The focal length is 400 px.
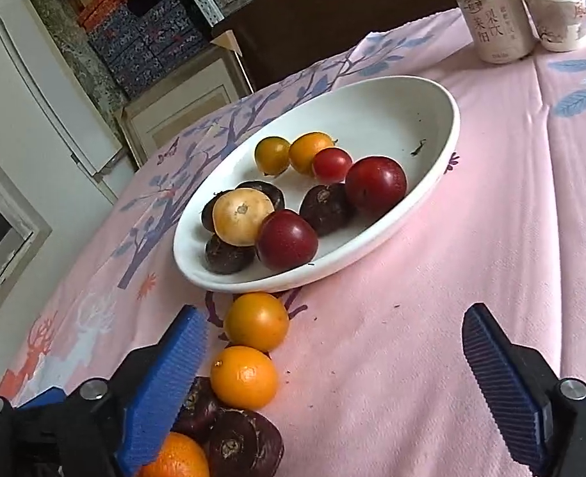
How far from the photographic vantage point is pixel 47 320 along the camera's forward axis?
466 mm

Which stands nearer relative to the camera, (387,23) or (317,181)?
(317,181)

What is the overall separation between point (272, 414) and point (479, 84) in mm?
318

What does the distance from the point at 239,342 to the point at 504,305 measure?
143 mm

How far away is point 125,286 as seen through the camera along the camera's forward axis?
415mm

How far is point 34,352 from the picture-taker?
0.420 m

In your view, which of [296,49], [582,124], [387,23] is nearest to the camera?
[582,124]

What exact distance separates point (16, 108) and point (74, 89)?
283 millimetres

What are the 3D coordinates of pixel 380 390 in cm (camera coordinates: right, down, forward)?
(4.0, 7.4, 17.7)

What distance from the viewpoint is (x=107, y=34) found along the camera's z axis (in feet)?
4.479

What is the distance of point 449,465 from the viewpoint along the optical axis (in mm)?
131

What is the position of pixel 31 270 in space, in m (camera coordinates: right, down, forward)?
(-0.918, 0.131, 1.161)

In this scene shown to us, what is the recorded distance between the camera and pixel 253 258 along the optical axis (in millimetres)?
296

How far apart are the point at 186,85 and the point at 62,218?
2.223 feet

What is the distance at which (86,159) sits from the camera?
141.5cm

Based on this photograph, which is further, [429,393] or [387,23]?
[387,23]

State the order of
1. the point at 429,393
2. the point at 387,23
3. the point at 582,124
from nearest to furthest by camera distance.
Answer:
the point at 429,393 → the point at 582,124 → the point at 387,23

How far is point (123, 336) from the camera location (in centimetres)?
34.3

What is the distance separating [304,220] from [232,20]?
1.160 metres

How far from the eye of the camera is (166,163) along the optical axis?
669 millimetres

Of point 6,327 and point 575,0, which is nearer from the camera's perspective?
point 575,0

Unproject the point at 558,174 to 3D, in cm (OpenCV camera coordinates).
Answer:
(15.7, -3.6, 19.4)

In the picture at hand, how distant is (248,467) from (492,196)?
0.665 ft
